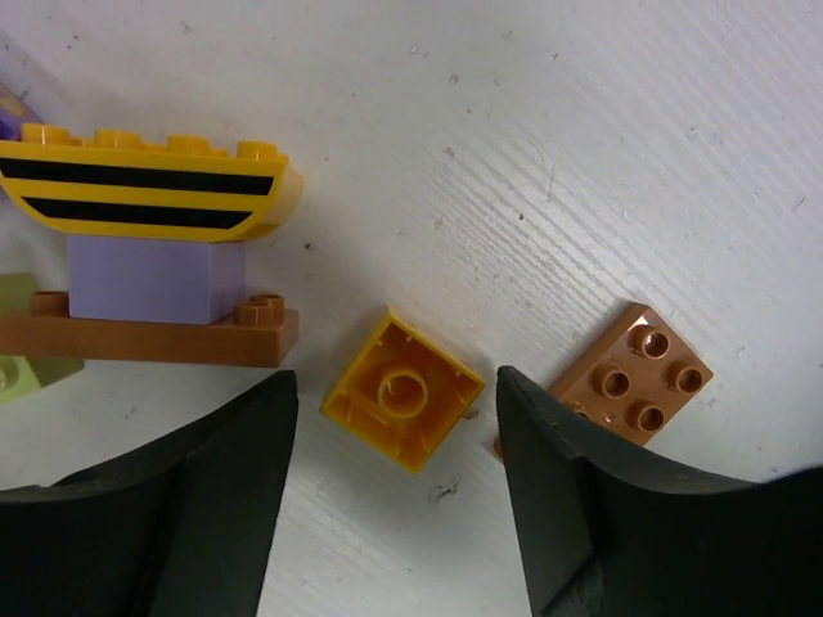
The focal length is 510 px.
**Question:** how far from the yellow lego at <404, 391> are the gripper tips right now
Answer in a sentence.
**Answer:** The yellow lego at <404, 391> lies roughly 11 millimetres from the fingertips.

